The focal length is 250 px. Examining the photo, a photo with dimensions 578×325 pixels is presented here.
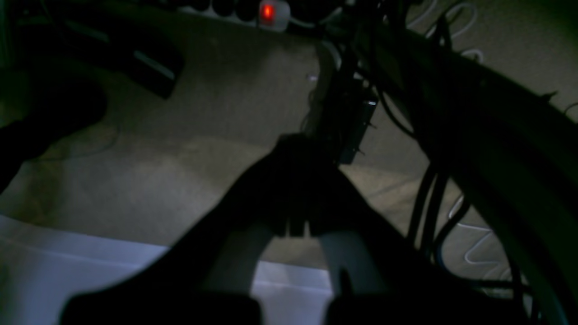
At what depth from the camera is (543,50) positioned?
51.4 cm

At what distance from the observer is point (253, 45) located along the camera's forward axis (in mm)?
482

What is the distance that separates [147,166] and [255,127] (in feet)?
1.080

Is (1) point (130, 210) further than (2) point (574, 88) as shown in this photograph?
Yes

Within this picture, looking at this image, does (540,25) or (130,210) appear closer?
(540,25)

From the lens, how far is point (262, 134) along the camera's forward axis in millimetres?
595

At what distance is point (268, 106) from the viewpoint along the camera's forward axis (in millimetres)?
555

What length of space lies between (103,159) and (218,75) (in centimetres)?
41.6

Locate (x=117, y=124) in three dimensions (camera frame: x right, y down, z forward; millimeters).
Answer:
(-429, -98, 592)

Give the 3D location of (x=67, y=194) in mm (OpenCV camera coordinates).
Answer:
(-691, 89, 740)

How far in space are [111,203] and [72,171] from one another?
139 mm

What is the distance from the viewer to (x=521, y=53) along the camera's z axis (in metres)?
0.518

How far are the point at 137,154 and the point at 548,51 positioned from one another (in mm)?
989

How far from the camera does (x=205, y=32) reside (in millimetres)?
471

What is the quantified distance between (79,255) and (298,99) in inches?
33.34

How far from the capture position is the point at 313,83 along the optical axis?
1.706ft

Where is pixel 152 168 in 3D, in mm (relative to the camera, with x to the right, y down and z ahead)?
(-386, 10, 668)

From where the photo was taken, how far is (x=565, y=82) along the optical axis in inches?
21.66

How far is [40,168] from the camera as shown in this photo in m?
0.680

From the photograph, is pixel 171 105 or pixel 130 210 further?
pixel 130 210

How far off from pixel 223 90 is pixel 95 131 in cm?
35.6
